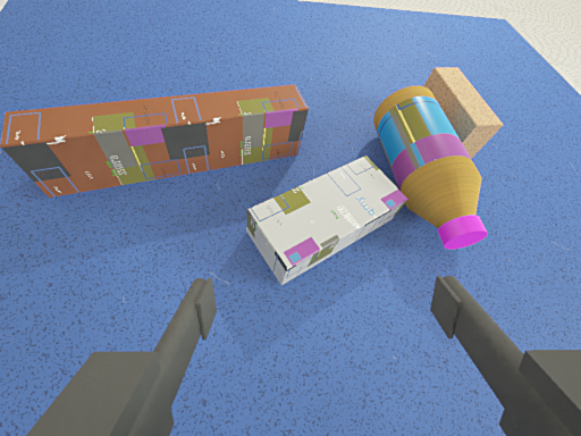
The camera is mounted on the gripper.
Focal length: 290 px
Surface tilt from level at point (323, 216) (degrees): 0
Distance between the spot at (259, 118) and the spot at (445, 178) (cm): 14.7
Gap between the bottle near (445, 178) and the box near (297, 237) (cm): 0.7
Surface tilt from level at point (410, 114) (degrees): 35
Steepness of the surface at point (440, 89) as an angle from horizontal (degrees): 89
